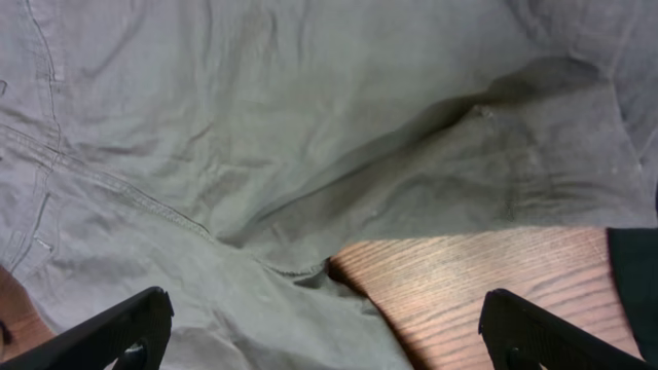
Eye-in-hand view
How far would I have to move to get from the spot at (466, 355) to the spot at (524, 302) in a straight line? [metres] Use a full sentence.
=> As the crow flies, the spot at (466, 355) to the spot at (524, 302) is 0.23 metres.
Can you tell how much farther the camera is from the spot at (466, 355) than from the spot at (524, 302)? [metres] Use a full sentence.
=> The front-to-back separation from the spot at (524, 302) back to the spot at (466, 355) is 0.19 metres.
Let me know the depth of the spot at (183, 333). [metres] Use a full sentence.
=> Seen from the camera, the spot at (183, 333) lies at a depth of 0.37 metres.
Could you estimate how far the spot at (606, 259) is from the camera? [metres] Use a full sentence.
=> The depth of the spot at (606, 259) is 0.21 metres.
